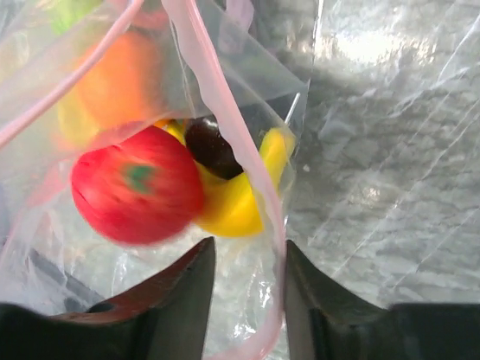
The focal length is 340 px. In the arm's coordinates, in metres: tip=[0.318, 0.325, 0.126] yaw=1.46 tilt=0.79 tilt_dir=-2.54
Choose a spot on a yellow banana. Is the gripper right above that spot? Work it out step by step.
Yellow banana: pixel (234, 203)
Going straight down, the gripper lands at: (340, 192)
Offset right in the picture ≈ -0.028 m
Offset up in the picture ≈ 0.008 m, ignoring height (the point only appears below the landing spot because of the viewpoint)
Picture right, in the arm's axes = (cos(yaw), sin(yaw)) = (cos(1.46), sin(1.46)) = (0.111, 0.994)
Picture up, in the arm's axes = (-sin(yaw), cos(yaw)) = (-0.994, 0.111)
Move = offset right · picture right + offset up · picture up = -0.028 · (0.111, 0.994) + 0.008 · (-0.994, 0.111) = (-0.011, -0.027) m
Target = tip + move = (0.318, 0.325) + (-0.011, -0.027) = (0.307, 0.298) m
Length of the move = √((-0.011)² + (-0.027)²) = 0.029 m
Lined up (within 0.02 m)? 0.029 ≥ 0.02, so no
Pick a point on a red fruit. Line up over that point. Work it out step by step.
Red fruit: pixel (135, 195)
Going straight down, the gripper lands at: (340, 192)
Offset right in the picture ≈ -0.065 m
Offset up in the picture ≈ 0.016 m
Picture right, in the arm's axes = (cos(yaw), sin(yaw)) = (cos(1.46), sin(1.46)) = (0.111, 0.994)
Picture up, in the arm's axes = (-sin(yaw), cos(yaw)) = (-0.994, 0.111)
Move = offset right · picture right + offset up · picture up = -0.065 · (0.111, 0.994) + 0.016 · (-0.994, 0.111) = (-0.023, -0.063) m
Target = tip + move = (0.318, 0.325) + (-0.023, -0.063) = (0.295, 0.262) m
Length of the move = √((-0.023)² + (-0.063)²) = 0.067 m
Lined up before moving (within 0.02 m)? 0.067 ≥ 0.02, so no
